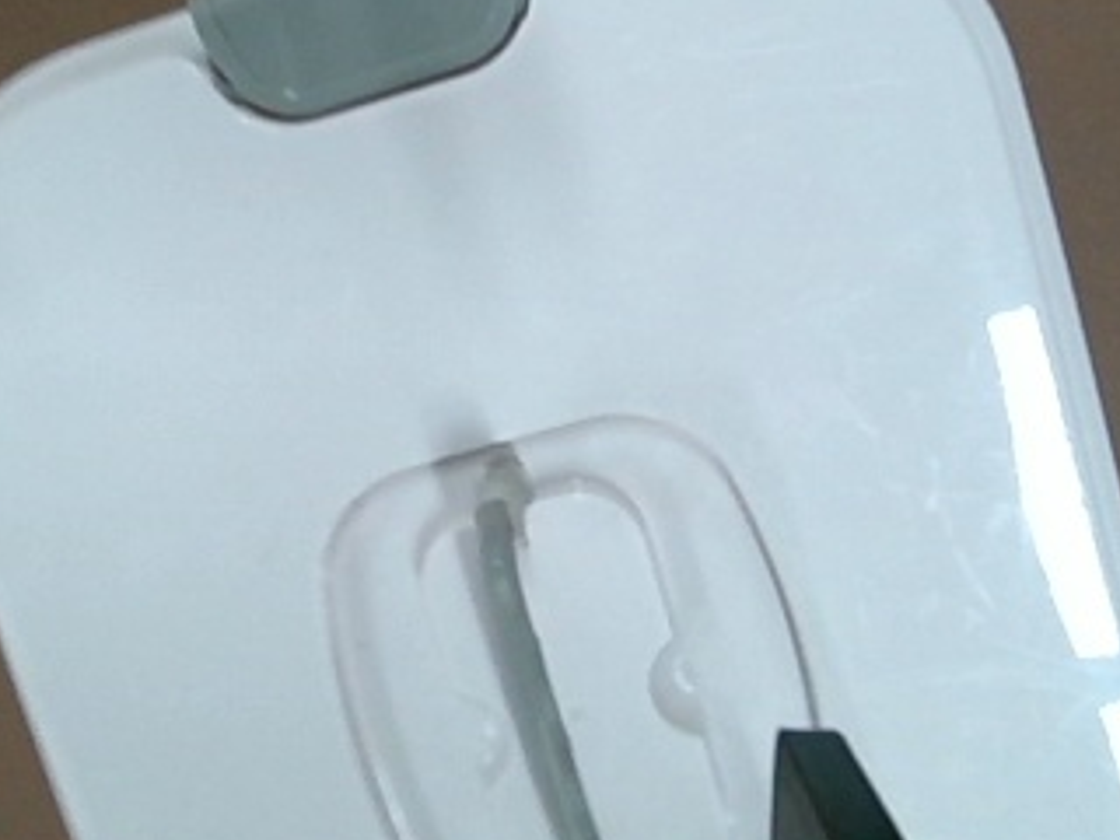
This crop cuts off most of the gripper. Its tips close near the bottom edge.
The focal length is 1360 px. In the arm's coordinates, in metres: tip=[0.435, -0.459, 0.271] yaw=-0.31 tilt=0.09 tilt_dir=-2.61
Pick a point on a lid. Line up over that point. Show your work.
Lid: at (523, 432)
Spot straight below the gripper: (445, 496)
Gap right in the picture ~ 0.017 m
Gap up in the picture ~ 0.014 m
Picture right, in the arm's axes = (cos(yaw), sin(yaw)) = (cos(-0.31), sin(-0.31)) = (0.952, -0.305)
Picture up, in the arm's axes = (-sin(yaw), cos(yaw)) = (0.305, 0.952)
Move = gap right * picture right + gap up * picture up = 0.017 * (0.952, -0.305) + 0.014 * (0.305, 0.952) = (0.020, 0.008) m
Target = tip + move = (0.435, -0.459) + (0.020, 0.008) = (0.455, -0.451) m
Length of the move = sqrt(0.020**2 + 0.008**2) = 0.022 m
Lined up before moving (within 0.02 m)? 0.022 >= 0.02, so no
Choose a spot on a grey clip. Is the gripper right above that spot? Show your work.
Grey clip: at (397, 1)
Spot straight below the gripper: (445, 496)
Gap right in the picture ~ -0.006 m
Gap up in the picture ~ 0.101 m
Picture right, in the arm's axes = (cos(yaw), sin(yaw)) = (cos(-0.31), sin(-0.31)) = (0.952, -0.305)
Picture up, in the arm's axes = (-sin(yaw), cos(yaw)) = (0.305, 0.952)
Move = gap right * picture right + gap up * picture up = -0.006 * (0.952, -0.305) + 0.101 * (0.305, 0.952) = (0.025, 0.098) m
Target = tip + move = (0.435, -0.459) + (0.025, 0.098) = (0.460, -0.361) m
Length of the move = sqrt(0.025**2 + 0.098**2) = 0.101 m
Lined up (within 0.02 m)? 0.101 >= 0.02, so no
